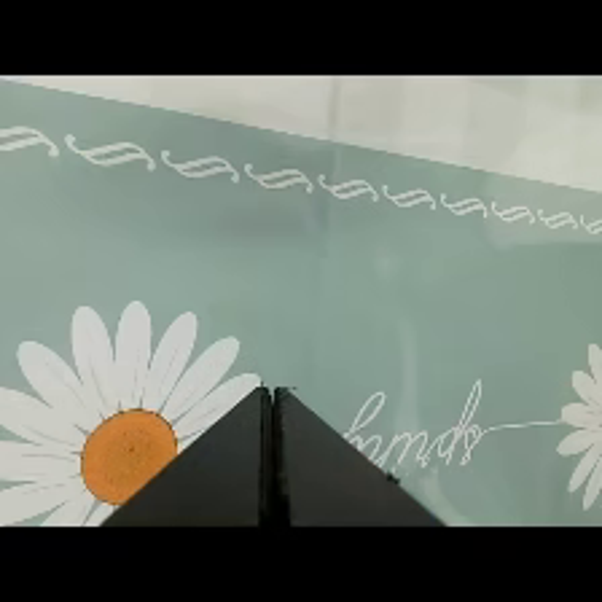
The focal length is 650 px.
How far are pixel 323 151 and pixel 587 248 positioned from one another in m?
0.186

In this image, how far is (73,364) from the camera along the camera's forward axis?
235 millimetres

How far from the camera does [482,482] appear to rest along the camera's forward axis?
1.154ft

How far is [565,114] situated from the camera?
13.64 inches

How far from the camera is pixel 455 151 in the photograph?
0.313 metres

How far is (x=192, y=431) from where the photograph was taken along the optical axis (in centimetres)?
26.2

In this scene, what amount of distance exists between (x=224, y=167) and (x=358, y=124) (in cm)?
6.8

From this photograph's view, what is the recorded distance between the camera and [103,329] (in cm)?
23.9

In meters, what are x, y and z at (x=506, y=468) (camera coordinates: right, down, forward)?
(0.126, 0.088, 0.360)

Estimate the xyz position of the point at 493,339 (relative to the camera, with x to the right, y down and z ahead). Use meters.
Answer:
(0.113, 0.015, 0.342)

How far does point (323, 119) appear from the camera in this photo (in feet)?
0.899

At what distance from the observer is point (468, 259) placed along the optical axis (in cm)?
32.6

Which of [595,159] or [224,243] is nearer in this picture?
[224,243]

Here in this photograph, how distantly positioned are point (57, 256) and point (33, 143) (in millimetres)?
39

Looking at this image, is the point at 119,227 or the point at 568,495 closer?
the point at 119,227

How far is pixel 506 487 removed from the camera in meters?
0.362

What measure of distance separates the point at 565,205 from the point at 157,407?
0.250m

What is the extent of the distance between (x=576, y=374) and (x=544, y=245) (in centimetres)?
8.4

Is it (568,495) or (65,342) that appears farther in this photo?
(568,495)

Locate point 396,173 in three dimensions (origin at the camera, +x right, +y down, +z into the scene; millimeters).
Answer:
(53, -64, 297)

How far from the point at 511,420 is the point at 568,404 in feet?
0.156
